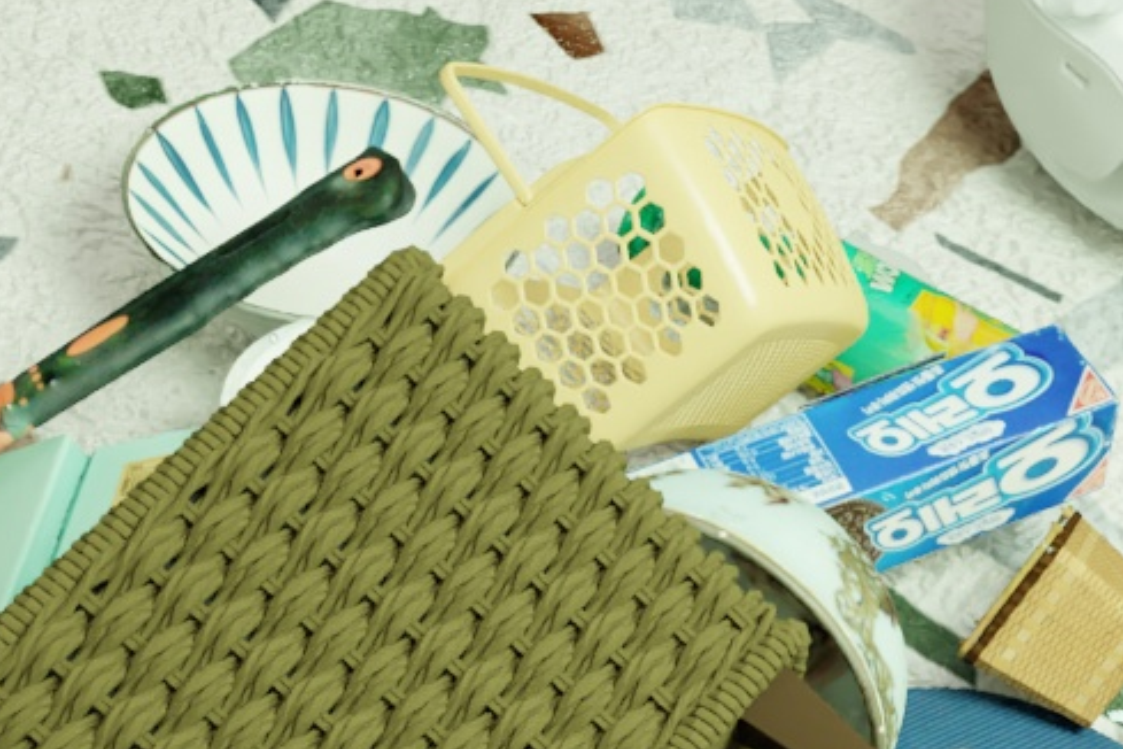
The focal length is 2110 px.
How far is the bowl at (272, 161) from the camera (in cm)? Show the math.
Endpoints: (124, 196), (510, 196)
True span ~ 17.5 cm
Apparent span = 510 - 124 = 386 px
Distance from the camera = focal length * true span / apparent span = 2110 * 17.5 / 386 = 95.7 cm
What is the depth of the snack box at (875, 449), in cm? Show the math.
Endpoints: (642, 477), (1049, 328)
True span ~ 18.3 cm
Apparent span = sqrt((1049 - 642)**2 + (477 - 328)**2) = 433 px
Distance from the camera = focal length * true span / apparent span = 2110 * 18.3 / 433 = 89.2 cm
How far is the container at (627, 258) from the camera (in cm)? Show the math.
Endpoints: (441, 264), (849, 264)
True span ~ 17.3 cm
Apparent span = 849 - 441 = 408 px
Distance from the camera = focal length * true span / apparent span = 2110 * 17.3 / 408 = 89.5 cm
